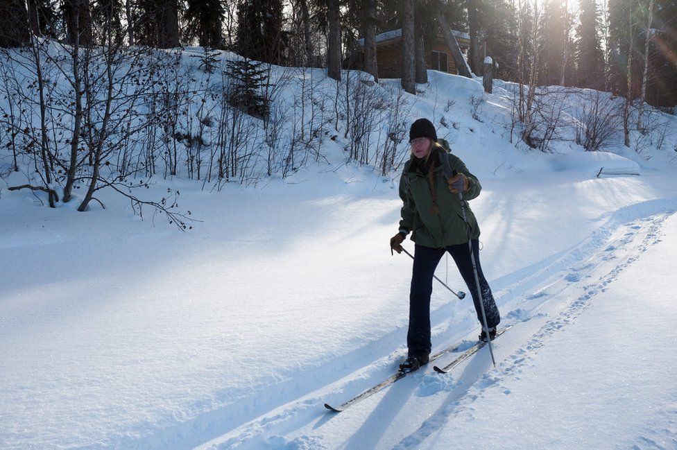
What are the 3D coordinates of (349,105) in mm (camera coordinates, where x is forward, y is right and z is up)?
(15602, 359, 3739)

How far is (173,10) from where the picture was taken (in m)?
18.6

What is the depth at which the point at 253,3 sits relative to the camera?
17422 mm

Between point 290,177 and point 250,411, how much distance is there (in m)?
9.02

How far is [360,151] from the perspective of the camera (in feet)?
46.6

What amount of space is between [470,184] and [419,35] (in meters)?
23.6

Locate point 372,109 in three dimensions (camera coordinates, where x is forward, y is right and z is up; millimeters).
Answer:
(14172, 958, 3278)

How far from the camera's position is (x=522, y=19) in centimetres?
2389

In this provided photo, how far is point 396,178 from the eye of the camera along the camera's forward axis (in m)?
13.5

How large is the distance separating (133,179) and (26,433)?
7856 mm

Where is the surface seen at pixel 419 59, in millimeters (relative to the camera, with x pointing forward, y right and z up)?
(25312, 4109, 8394)

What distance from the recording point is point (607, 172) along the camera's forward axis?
17.0 meters

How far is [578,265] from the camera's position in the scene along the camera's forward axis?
6.02 metres

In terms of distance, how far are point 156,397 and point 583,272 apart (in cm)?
480

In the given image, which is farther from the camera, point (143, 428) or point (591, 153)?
point (591, 153)

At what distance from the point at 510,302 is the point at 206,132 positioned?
918 centimetres

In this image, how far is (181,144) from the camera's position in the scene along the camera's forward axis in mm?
11875

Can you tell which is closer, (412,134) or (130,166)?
(412,134)

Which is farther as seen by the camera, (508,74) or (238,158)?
(508,74)

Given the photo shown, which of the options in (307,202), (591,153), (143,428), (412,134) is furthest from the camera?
(591,153)

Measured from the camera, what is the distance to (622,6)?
3127 cm

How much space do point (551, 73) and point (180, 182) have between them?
45.9 meters

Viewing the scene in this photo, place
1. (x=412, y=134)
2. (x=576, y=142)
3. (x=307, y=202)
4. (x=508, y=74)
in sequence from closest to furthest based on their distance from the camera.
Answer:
(x=412, y=134) → (x=307, y=202) → (x=576, y=142) → (x=508, y=74)
